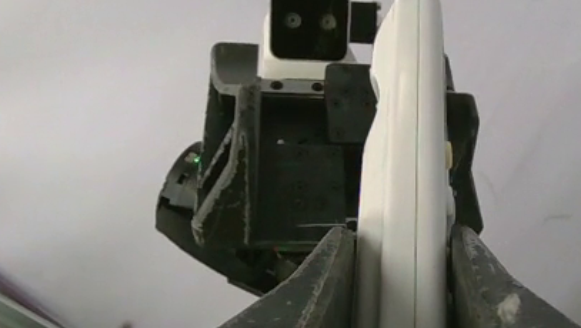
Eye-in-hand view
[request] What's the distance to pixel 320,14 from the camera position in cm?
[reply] 32.4 cm
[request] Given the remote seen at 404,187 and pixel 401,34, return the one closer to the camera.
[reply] the remote seen at 404,187
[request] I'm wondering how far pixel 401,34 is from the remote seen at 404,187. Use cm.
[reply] 5.0 cm
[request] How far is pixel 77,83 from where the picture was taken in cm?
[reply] 73.7 cm
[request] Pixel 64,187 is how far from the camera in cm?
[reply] 74.3 cm
